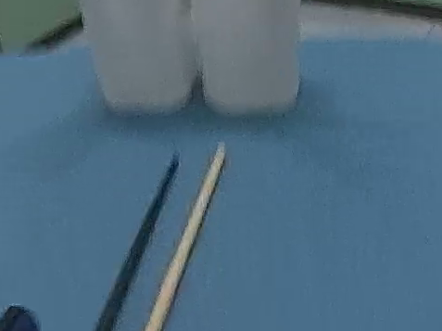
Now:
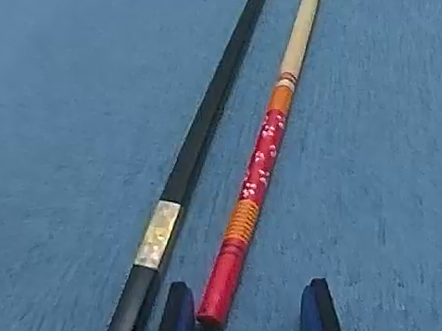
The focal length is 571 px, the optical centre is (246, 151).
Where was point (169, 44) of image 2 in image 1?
[61, 310]
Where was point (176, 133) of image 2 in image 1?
out of view
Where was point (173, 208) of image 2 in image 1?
out of view
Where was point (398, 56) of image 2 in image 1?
[239, 315]
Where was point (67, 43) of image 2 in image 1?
out of view
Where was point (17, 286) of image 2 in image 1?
out of view
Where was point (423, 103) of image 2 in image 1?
out of view
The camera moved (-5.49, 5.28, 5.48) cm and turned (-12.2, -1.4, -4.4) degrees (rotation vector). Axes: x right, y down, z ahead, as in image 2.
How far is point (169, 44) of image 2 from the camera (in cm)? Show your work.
In image 1: (61, 310)
Lens distortion: too large to triangulate
Depth by eye ≈ 20.7 cm
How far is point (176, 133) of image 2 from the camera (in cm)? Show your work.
In image 1: out of view, so can't triangulate
Depth by eye ≈ 17.3 cm
